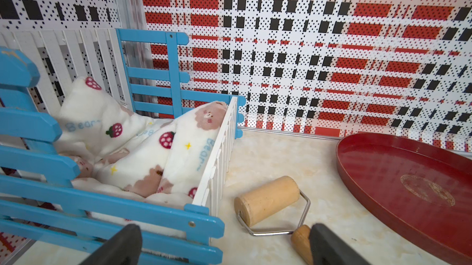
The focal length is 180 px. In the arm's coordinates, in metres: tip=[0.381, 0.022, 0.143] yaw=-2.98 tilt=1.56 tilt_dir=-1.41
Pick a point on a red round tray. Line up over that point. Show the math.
Red round tray: at (409, 180)
Spot straight below the gripper: below the picture
Error right in the picture ≈ 0.361 m
Error up in the picture ≈ 0.201 m
Picture right, in the arm's axes = (cos(yaw), sin(yaw)) = (cos(-2.98), sin(-2.98)) = (-0.987, -0.161)
Picture up, in the arm's axes = (-sin(yaw), cos(yaw)) = (0.161, -0.987)
Move = error right × picture right + error up × picture up = 0.361 × (-0.987, -0.161) + 0.201 × (0.161, -0.987) = (-0.324, -0.257) m
Goal = tip + move = (0.381, 0.022) + (-0.324, -0.257) = (0.057, -0.235) m
Distance to move = √((-0.324)² + (-0.257)²) = 0.414 m
Lined up already (within 0.02 m)? 0.414 ≥ 0.02, so no
